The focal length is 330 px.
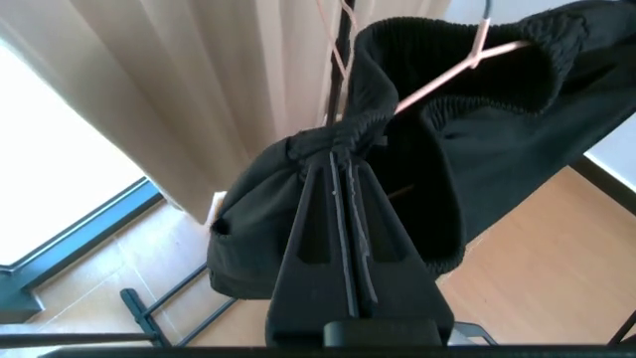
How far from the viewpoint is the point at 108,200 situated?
1.191 meters

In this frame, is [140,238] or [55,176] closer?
[55,176]

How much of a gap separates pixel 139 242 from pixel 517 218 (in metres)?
1.487

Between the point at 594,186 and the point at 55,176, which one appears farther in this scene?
the point at 594,186

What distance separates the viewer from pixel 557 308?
3.839ft

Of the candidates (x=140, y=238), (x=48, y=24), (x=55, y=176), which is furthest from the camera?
(x=140, y=238)

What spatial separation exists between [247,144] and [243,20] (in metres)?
0.555

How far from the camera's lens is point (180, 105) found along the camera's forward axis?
2.547 feet

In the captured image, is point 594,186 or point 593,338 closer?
point 593,338

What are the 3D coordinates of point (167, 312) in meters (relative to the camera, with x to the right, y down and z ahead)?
(-0.509, 0.460, 1.108)

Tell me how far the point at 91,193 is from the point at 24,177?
0.765 feet

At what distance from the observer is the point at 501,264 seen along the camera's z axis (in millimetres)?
1235

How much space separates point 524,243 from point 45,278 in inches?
69.91

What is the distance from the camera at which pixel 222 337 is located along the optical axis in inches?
42.80

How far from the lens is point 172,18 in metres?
0.606

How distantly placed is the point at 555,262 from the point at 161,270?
1.487 metres

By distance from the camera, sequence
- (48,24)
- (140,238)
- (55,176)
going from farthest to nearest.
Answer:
(140,238) > (55,176) > (48,24)

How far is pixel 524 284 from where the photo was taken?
1.205 meters

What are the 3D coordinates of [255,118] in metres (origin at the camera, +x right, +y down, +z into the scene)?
(-0.191, -0.195, 1.046)

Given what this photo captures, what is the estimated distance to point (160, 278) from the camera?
114.7 cm

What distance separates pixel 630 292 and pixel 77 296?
200.5cm

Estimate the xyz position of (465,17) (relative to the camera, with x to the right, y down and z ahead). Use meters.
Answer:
(0.650, -0.700, 1.388)

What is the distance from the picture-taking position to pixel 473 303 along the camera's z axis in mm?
1171
